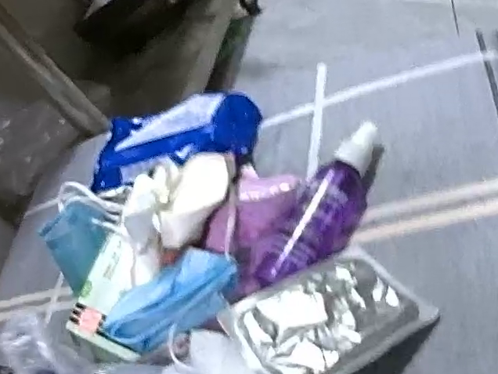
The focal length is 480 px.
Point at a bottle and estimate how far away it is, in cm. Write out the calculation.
Position in the image: (326, 212)
Edges: (300, 192), (352, 233)
Span in the image = sqrt((352 - 300)^2 + (233 - 192)^2) = 66 px
Real span ≈ 4.0 cm
Distance from the camera = focal length * real span / span in the image = 480 * 4.0 / 66 = 29.1 cm
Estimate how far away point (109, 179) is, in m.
0.408
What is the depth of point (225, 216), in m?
0.269
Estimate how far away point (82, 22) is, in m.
0.828
